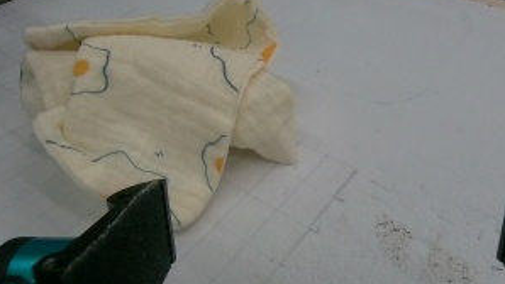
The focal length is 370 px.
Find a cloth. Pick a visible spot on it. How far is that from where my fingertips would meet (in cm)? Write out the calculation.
Where the fingertips would meet: at (325, 201), depth ≈ 11.2 cm
Cloth: at (153, 90), depth ≈ 18.3 cm
Ahead = object depth - fingertip depth = 18.3 - 11.2 = 7.1 cm
Right of the fingertips ≈ -8.0 cm
Down from the fingertips ≈ -5.1 cm
Total distance = √(ahead² + right² + down²) = √(7.1² + (-8.0)² + (-5.1)²) = 11.8 cm
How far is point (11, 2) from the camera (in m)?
0.36
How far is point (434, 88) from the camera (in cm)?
25.8
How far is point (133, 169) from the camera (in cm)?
18.0
